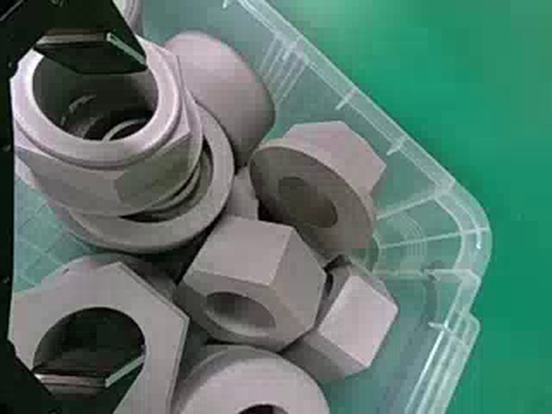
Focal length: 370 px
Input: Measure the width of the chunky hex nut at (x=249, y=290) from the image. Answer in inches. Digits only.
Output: 3.4
